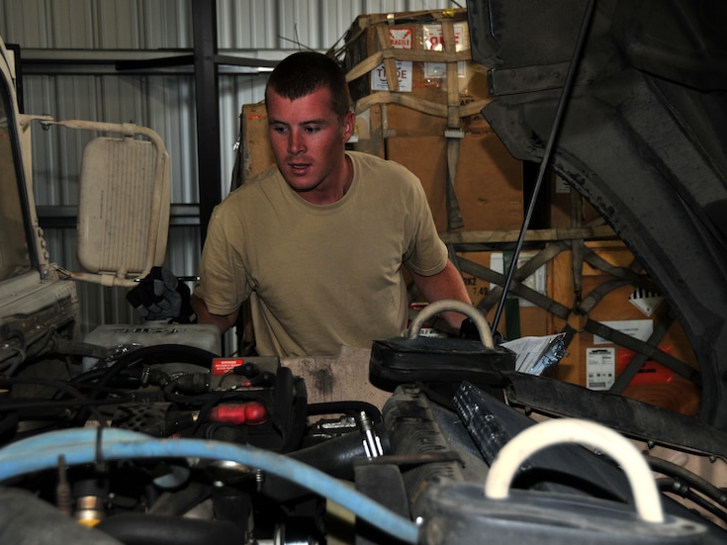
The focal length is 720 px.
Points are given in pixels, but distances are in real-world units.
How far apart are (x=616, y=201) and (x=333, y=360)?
798 mm

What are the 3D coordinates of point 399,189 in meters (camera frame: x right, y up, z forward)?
(0.14, 0.32, 2.73)

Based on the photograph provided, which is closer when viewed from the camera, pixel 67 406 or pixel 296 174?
pixel 67 406

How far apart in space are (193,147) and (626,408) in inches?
195

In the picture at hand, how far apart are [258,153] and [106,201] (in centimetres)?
214

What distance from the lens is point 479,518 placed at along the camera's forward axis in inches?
27.6

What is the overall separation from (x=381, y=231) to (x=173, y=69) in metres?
3.76

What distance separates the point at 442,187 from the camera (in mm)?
4340

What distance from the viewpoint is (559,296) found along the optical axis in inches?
173

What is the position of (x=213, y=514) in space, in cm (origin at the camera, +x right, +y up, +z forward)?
(-26, -41, 121)

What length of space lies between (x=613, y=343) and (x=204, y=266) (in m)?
2.80

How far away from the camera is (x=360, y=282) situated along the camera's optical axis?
2.61 metres

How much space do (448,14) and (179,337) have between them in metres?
3.17

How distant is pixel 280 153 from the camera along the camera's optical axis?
2422 mm

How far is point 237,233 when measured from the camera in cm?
259

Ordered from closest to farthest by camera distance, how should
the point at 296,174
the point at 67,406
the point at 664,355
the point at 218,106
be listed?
the point at 67,406 → the point at 296,174 → the point at 664,355 → the point at 218,106

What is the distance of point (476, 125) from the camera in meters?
4.38

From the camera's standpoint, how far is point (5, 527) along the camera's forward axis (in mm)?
824

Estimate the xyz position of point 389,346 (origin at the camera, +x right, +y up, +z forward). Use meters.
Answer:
(0.06, -0.16, 1.56)

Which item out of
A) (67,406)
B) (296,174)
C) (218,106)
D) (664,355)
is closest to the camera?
(67,406)

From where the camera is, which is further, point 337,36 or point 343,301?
point 337,36

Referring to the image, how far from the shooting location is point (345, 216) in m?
2.60
